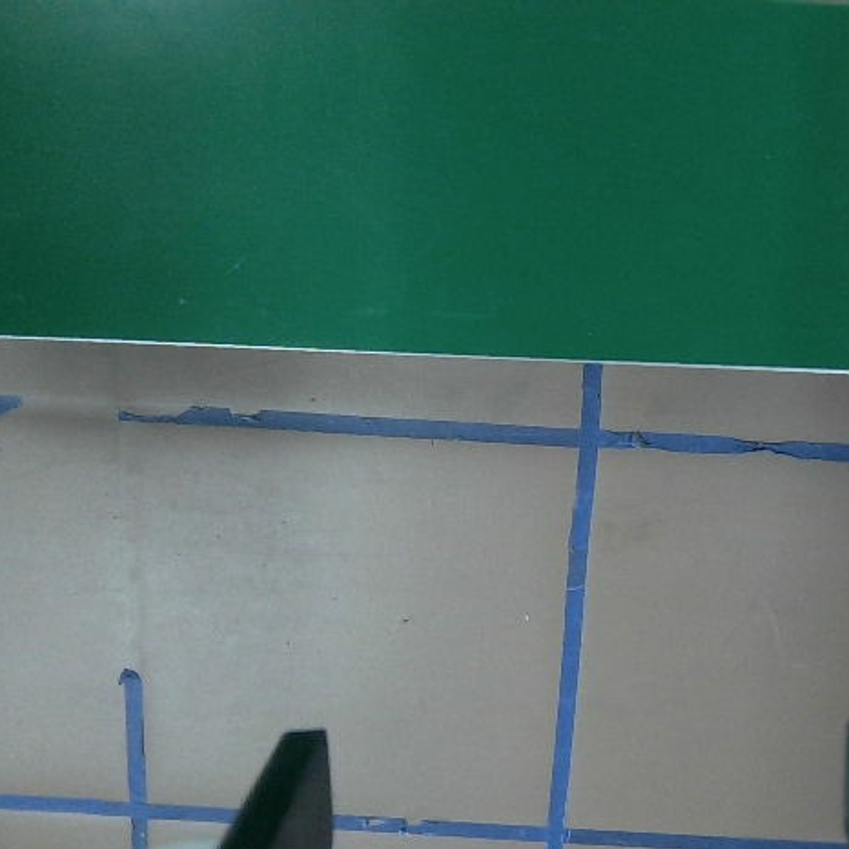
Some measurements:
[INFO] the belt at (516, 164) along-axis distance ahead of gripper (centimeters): 20.9
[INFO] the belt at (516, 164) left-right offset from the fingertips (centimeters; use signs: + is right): -1.4
